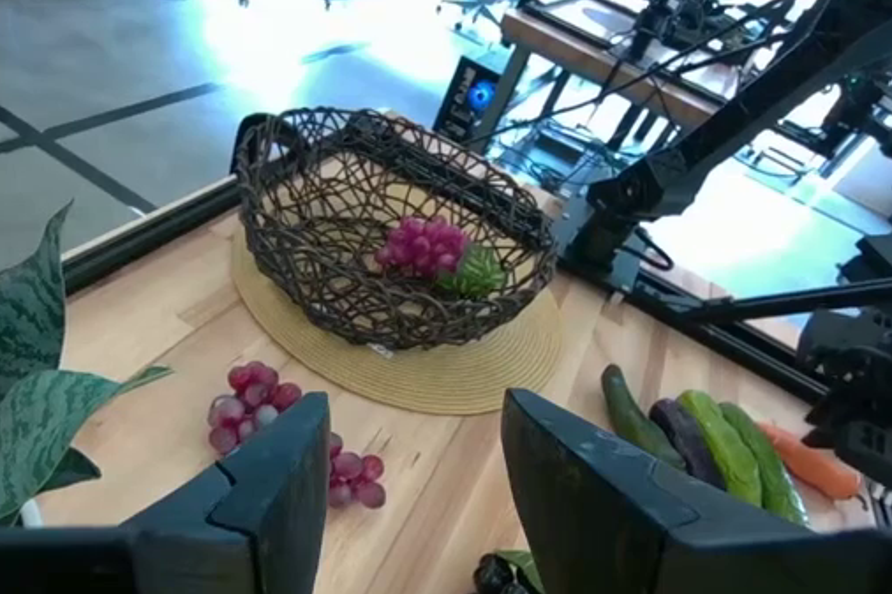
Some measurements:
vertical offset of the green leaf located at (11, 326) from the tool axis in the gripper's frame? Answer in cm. down: 2.5 cm
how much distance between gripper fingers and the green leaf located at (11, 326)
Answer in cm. approximately 18.9 cm
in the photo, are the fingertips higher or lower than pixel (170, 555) higher
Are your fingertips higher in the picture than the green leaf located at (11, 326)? no
